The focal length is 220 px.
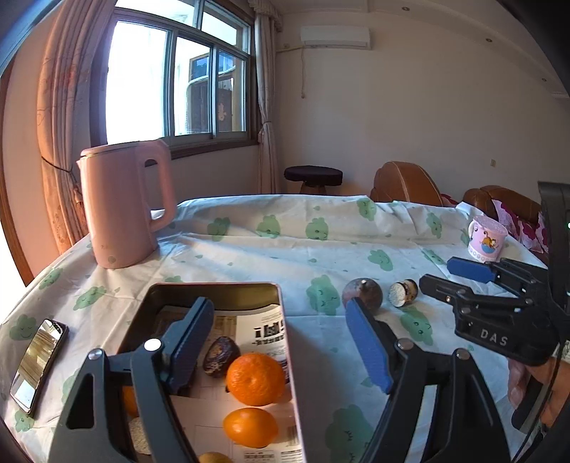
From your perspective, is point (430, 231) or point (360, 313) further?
point (430, 231)

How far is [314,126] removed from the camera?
7.357 ft

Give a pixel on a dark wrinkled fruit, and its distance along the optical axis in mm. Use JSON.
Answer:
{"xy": [220, 356], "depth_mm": 167}

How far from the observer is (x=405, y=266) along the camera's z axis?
328mm

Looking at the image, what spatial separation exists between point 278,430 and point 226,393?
0.06 metres

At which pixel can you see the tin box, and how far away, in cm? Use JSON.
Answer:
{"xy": [271, 332], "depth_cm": 21.5}

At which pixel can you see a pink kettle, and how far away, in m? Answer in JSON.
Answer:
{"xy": [124, 203], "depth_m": 0.294}

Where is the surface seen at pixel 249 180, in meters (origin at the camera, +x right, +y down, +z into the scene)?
(-0.308, -0.663, 2.189)

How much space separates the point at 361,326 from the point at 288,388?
0.11m

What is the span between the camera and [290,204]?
435mm

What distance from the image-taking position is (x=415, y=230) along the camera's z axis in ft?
1.33

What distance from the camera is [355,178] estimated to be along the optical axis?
7.717 ft

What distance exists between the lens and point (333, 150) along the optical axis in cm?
229.7

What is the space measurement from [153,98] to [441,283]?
5.253 feet

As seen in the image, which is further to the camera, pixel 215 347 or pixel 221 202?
pixel 221 202

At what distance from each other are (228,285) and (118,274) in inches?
9.12

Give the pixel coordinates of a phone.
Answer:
(37, 367)

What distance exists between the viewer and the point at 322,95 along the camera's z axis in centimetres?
204.0

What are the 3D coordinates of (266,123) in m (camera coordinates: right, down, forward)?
(-0.134, -1.292, 2.092)

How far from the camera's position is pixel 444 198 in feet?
4.32

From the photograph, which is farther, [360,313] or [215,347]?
[215,347]
